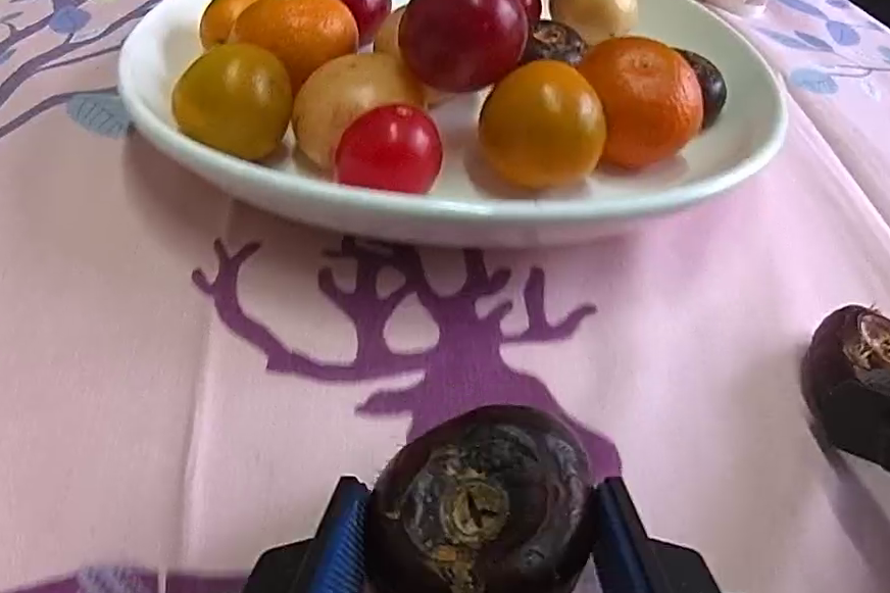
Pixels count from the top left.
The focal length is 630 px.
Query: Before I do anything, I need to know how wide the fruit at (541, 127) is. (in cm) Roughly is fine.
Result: 4 centimeters
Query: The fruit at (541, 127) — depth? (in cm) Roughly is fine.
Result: 17 centimeters
